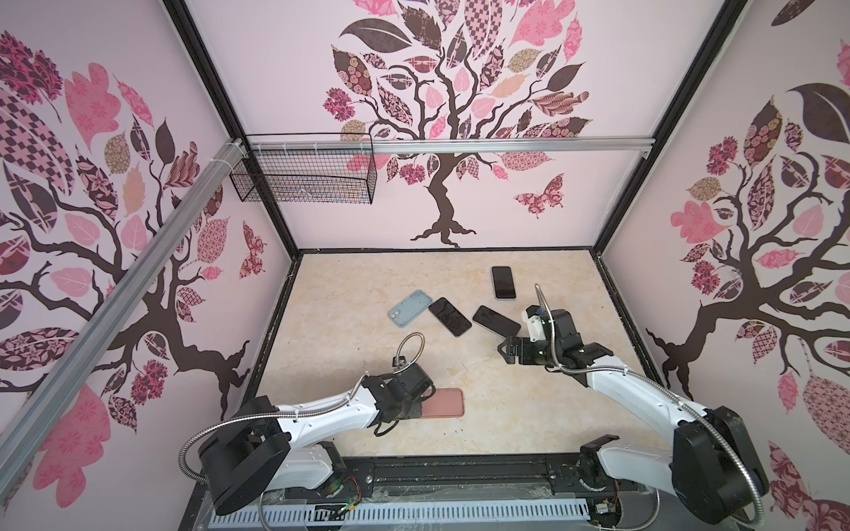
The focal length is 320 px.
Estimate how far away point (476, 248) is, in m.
1.275
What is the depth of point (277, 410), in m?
0.464
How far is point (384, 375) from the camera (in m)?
0.681
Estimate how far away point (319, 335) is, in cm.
100.1
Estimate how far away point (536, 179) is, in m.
1.076
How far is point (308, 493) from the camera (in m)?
0.728
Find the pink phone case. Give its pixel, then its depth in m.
(503, 286), 1.140 m
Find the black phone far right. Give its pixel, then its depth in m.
(499, 324), 1.036 m
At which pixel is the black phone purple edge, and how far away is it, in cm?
(456, 327), 100.1 cm
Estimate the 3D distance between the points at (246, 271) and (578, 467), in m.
1.041
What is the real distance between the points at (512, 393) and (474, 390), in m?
0.107
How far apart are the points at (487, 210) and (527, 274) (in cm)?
27.4
